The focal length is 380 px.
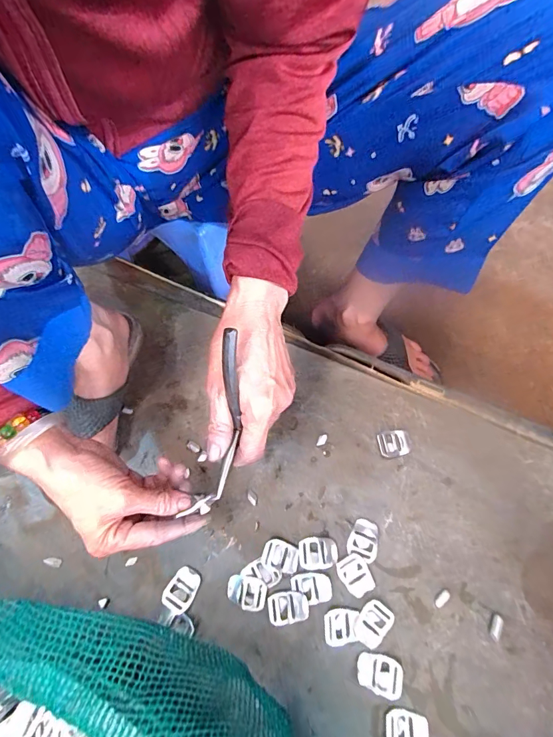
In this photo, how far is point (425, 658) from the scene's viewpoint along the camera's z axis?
355 mm

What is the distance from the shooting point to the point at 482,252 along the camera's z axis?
402 mm

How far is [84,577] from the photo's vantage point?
39.6cm

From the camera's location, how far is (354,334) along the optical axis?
53.9cm

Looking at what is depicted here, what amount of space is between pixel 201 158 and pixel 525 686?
23.20 inches

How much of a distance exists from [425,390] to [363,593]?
9.26 inches

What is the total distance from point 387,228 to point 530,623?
424mm

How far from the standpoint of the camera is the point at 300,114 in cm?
26.8

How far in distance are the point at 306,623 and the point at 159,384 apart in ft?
1.007

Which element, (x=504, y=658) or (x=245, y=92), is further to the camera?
(x=504, y=658)

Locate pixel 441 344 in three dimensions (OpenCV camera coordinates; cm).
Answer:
(27.7, -4.0, 63.2)

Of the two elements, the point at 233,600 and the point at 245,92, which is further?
the point at 233,600

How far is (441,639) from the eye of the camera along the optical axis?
0.361 meters

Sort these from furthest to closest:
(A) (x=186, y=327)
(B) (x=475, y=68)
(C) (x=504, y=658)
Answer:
1. (A) (x=186, y=327)
2. (C) (x=504, y=658)
3. (B) (x=475, y=68)

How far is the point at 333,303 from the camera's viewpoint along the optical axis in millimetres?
551

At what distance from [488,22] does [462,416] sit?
14.00 inches

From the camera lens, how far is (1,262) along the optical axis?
0.211m

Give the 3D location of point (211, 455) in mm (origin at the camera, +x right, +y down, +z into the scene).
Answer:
(-50, 66, 287)

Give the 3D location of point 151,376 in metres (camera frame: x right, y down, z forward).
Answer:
(-0.160, 0.010, 0.480)

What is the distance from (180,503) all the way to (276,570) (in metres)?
0.142

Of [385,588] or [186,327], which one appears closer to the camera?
[385,588]

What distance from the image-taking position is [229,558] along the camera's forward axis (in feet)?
1.292

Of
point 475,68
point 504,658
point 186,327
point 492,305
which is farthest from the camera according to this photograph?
point 492,305
